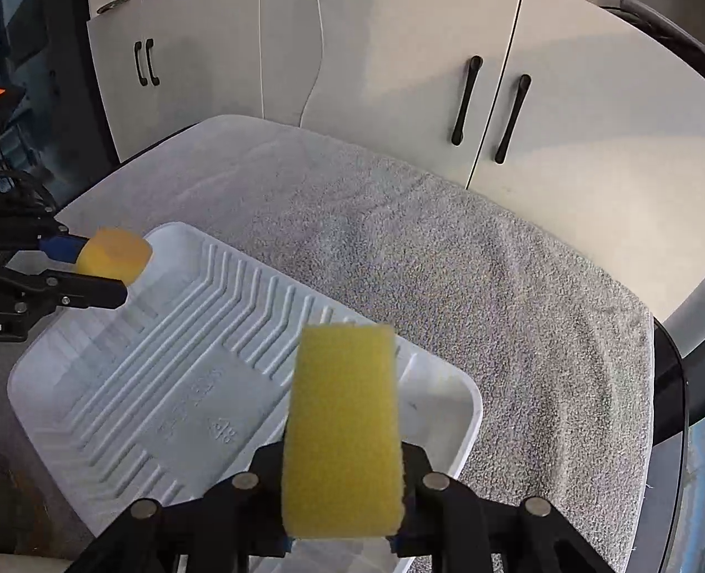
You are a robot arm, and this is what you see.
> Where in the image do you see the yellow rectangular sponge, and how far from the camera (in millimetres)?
343,435, 67 mm
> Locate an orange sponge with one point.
115,254
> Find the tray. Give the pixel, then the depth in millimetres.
170,390, 190 mm
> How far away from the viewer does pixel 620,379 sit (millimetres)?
226
